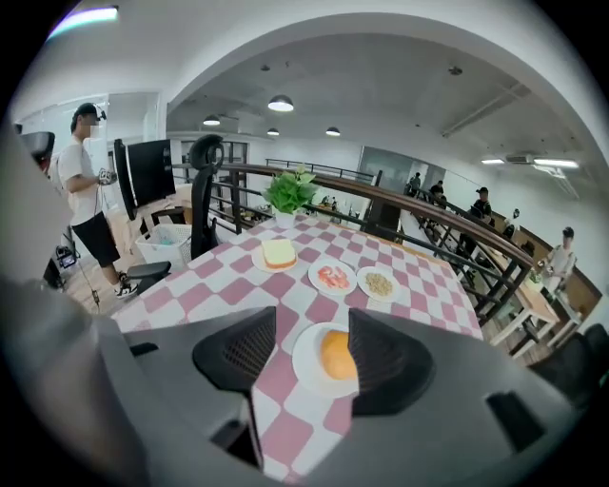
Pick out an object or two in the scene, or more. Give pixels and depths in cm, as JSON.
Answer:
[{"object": "bun", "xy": [335, 355], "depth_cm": 20.3}, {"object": "bread slice", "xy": [278, 254], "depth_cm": 45.3}]

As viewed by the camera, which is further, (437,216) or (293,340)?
(437,216)

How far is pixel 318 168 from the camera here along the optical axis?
588.9cm

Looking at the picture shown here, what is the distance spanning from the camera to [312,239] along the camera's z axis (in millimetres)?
622

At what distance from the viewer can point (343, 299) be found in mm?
372

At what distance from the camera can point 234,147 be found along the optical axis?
16.794 feet

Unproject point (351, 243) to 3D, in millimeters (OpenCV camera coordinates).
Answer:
(197, 16, 643)

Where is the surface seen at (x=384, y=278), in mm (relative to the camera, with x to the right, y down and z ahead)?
(259, 132, 446)

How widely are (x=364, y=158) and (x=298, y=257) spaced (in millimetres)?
5785

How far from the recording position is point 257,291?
354 mm

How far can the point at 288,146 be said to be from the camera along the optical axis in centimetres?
566.3

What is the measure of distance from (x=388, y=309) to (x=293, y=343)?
275mm

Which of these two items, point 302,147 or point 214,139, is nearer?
point 214,139

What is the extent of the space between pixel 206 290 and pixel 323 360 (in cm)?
32.6

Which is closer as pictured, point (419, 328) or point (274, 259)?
point (419, 328)

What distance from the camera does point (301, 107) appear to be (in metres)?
4.031

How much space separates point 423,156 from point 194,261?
608.7 centimetres

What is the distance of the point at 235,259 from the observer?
1.455 ft
